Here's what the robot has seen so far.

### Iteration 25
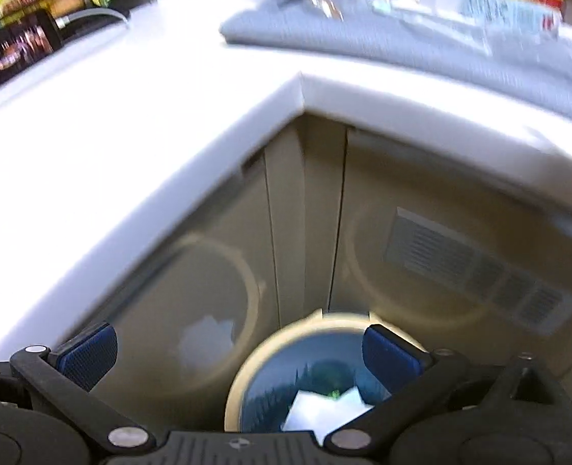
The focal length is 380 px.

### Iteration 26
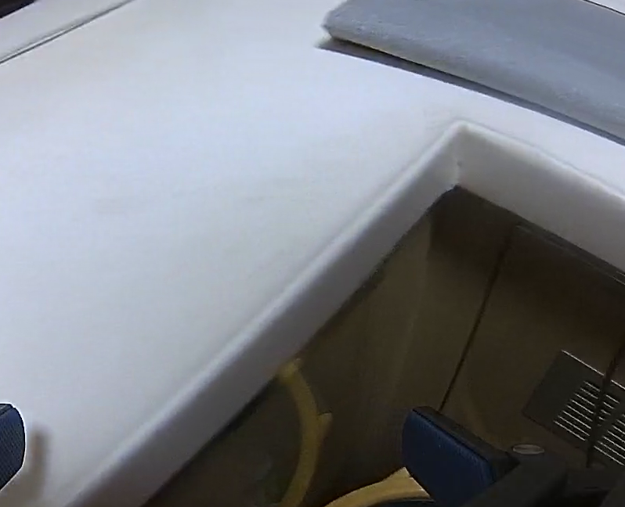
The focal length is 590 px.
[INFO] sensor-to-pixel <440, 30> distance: 32.0 cm.
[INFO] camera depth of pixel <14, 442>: 12.1 cm.
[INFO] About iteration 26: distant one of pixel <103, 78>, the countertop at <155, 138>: Pixel <103, 78>.
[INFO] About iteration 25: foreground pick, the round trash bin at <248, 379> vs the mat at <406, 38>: The mat.
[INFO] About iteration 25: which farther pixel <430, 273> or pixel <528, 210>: Pixel <430, 273>.
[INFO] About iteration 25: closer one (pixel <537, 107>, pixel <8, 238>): Pixel <8, 238>.
